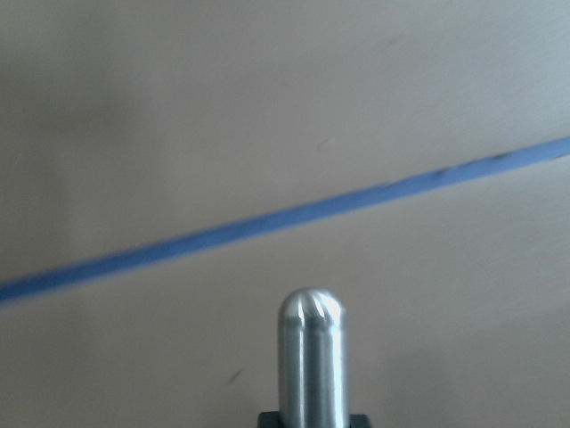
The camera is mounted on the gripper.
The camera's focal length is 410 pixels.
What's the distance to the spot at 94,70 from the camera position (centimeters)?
27.1 centimetres
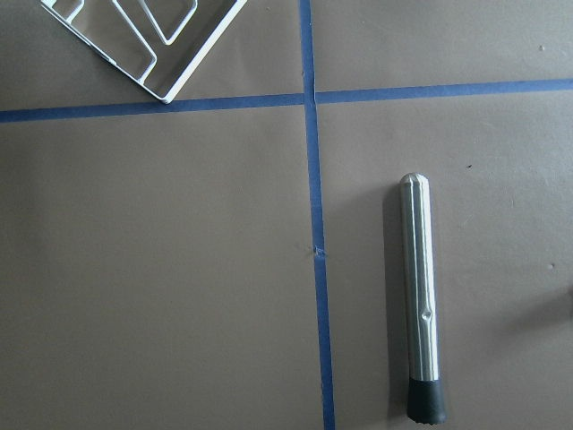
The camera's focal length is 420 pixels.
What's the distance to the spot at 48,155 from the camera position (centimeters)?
35.6 centimetres
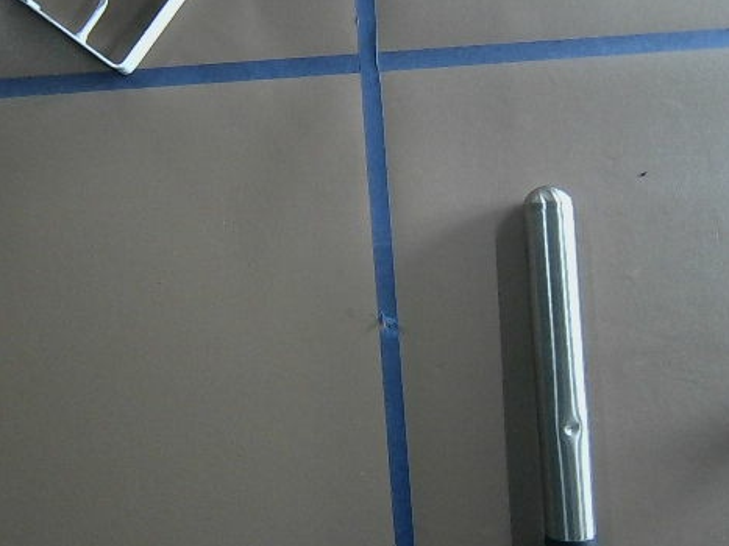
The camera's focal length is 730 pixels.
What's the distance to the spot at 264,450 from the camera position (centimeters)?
37.2 centimetres
